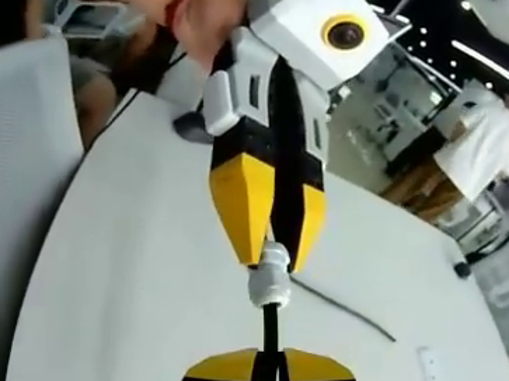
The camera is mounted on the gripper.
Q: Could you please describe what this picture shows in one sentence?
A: Above a white table, a white and black gripper with yellow tips meets a small white piece on a thin black stem, with another pair of yellow and black fingers at the bottom edge and people in the background.
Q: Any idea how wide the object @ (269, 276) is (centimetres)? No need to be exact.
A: It measures about 2 centimeters.
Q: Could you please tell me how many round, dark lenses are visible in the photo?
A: Just one
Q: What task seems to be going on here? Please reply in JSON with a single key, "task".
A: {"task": "using two grippers to handle or join a small white piece and a thin black stem"}
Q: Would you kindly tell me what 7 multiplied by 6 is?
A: 42
